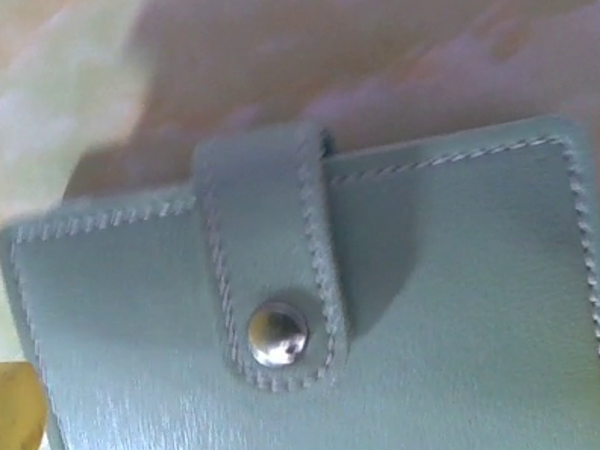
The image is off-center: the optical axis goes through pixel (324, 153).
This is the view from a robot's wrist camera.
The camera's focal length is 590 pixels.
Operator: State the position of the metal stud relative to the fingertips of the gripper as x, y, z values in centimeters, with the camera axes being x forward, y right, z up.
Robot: (0.3, -0.9, 0.7)
